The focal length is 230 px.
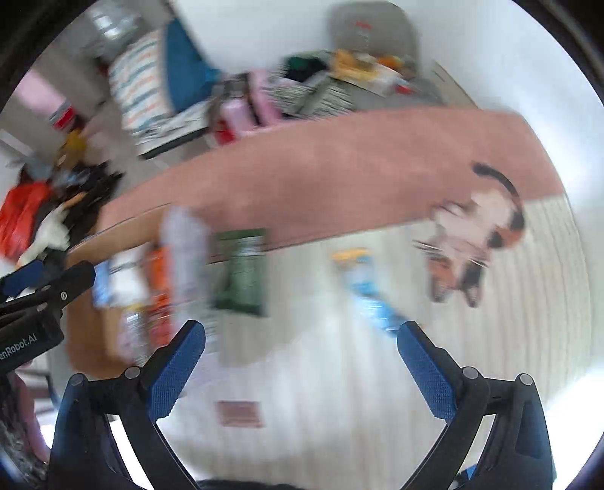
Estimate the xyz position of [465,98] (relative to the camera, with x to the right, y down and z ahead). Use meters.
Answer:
(0.611, -0.579, 0.539)

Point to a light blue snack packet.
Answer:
[368, 294]

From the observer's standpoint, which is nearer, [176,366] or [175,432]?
[176,366]

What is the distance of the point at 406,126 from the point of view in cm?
36.0

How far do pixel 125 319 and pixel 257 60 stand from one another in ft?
3.717

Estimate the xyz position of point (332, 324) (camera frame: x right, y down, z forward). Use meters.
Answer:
(0.045, 0.097, 0.309)

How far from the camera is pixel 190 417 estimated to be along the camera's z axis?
1.004 feet

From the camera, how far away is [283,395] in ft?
0.971

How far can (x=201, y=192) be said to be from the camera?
40.0cm

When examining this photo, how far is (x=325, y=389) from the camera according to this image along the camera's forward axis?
0.948ft

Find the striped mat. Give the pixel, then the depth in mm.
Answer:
(321,377), 294 mm

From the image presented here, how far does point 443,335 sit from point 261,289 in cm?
27.6

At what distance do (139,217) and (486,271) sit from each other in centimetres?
54.6

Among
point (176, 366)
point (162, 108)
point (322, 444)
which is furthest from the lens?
point (162, 108)

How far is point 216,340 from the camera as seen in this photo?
32.4cm

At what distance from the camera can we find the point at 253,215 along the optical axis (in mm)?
368

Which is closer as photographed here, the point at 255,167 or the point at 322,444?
the point at 322,444

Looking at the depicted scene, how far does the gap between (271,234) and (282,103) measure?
0.748 meters

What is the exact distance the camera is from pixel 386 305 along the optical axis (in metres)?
0.298
